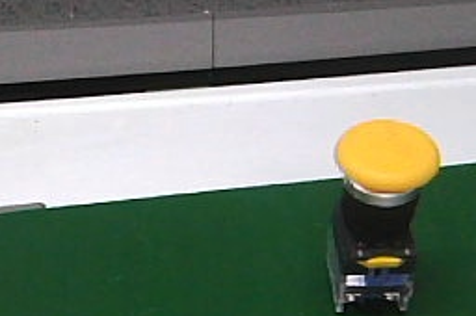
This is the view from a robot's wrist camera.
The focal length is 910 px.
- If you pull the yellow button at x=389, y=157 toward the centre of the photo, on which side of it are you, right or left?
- left
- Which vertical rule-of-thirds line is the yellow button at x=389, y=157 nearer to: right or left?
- right
